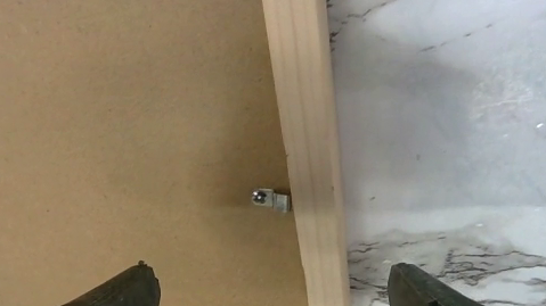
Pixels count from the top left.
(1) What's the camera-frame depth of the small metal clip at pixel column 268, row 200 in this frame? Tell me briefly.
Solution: Its depth is about 17.7 centimeters.
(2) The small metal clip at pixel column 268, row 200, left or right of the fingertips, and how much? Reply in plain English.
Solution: For the small metal clip at pixel column 268, row 200: 0.3 centimeters left.
